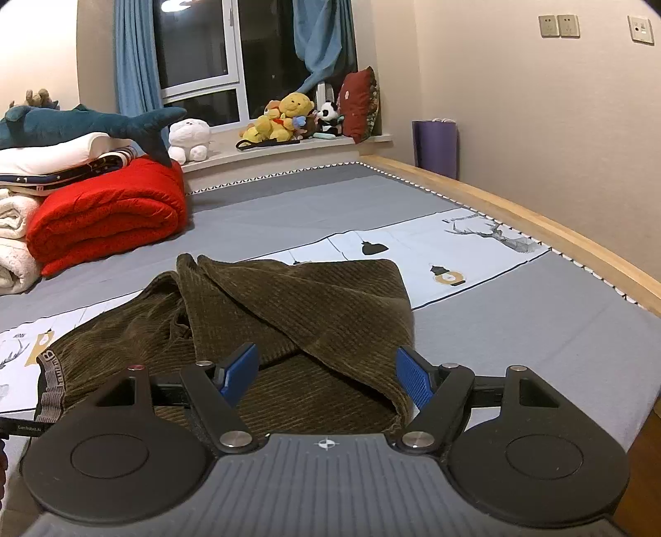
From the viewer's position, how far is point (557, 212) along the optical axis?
2.971ft

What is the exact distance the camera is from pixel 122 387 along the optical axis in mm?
73

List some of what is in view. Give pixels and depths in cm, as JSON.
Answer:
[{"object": "red quilt", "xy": [108, 215], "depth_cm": 74.2}, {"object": "grey bed", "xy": [517, 331], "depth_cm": 39.8}]

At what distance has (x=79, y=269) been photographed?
76.4 centimetres

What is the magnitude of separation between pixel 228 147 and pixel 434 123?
109.0 cm

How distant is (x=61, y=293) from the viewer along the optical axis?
0.642 m

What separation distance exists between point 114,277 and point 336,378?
676 millimetres

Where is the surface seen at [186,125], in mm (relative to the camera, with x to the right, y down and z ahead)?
(-677, -728, 1248)

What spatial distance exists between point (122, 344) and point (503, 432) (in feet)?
1.813

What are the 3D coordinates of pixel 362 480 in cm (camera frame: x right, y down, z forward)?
(0.6, 3.6, 4.6)

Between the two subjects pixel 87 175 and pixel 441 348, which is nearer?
pixel 441 348

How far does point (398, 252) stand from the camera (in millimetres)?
644

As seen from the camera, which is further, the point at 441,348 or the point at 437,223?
the point at 437,223

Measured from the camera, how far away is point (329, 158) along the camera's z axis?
1.461m

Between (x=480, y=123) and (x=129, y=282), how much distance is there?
1433mm

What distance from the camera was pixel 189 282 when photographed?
1.504 ft

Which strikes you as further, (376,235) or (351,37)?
(351,37)

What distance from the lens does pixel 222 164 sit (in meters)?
1.321
